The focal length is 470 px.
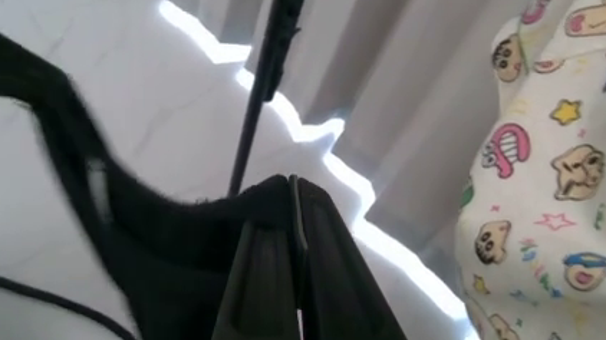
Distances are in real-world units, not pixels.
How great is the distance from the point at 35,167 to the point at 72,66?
0.358m

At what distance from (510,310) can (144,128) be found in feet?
3.294

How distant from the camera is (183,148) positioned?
1181mm

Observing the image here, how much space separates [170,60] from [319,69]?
442 millimetres

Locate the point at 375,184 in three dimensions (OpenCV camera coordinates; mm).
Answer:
(179, 36, 1232)

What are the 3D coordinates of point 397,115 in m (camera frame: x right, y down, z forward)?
(0.213, -0.128, 1.136)

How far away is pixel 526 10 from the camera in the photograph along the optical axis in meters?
0.555

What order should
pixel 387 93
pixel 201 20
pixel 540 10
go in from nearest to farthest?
1. pixel 540 10
2. pixel 387 93
3. pixel 201 20

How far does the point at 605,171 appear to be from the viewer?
0.396m

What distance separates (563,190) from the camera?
42.6 centimetres

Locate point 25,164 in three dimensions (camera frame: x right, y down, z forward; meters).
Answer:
(-0.667, -0.017, 1.042)

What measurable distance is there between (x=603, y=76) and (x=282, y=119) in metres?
0.937

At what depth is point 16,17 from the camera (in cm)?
131.3

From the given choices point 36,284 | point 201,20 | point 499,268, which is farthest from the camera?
point 201,20

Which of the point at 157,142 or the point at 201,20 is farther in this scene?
the point at 201,20

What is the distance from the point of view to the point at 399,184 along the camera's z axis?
1180mm

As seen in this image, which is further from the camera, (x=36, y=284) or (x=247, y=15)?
(x=247, y=15)

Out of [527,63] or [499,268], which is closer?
[499,268]

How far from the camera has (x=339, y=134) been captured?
1307 millimetres

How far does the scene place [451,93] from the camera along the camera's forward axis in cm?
101.1

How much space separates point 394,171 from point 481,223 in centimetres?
75.0

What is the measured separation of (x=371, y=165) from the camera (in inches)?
48.84

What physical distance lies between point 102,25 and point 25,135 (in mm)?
461
